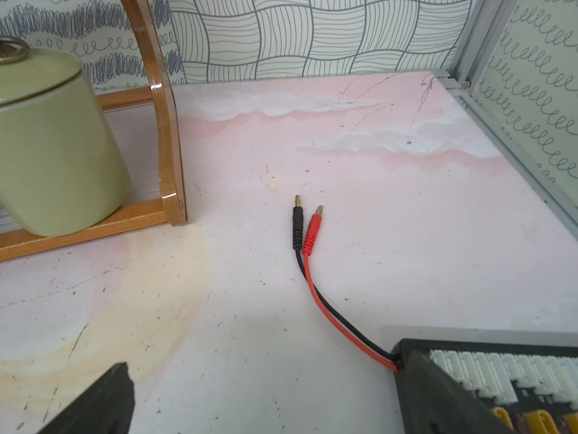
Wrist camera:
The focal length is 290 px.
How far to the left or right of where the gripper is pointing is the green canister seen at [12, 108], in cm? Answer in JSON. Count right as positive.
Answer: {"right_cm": -12.6}
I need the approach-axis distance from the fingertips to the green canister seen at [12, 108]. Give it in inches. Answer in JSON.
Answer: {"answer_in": 3.2}
